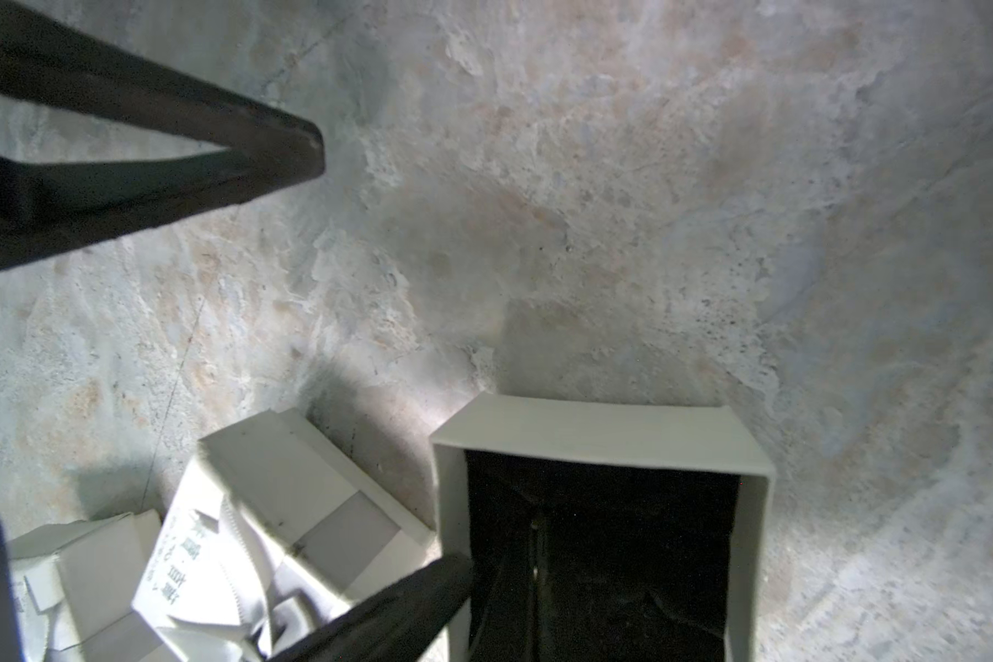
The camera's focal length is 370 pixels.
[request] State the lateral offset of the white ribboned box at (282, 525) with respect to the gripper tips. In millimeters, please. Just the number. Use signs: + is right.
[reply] -71
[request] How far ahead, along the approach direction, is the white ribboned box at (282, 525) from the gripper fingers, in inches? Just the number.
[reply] 0.3
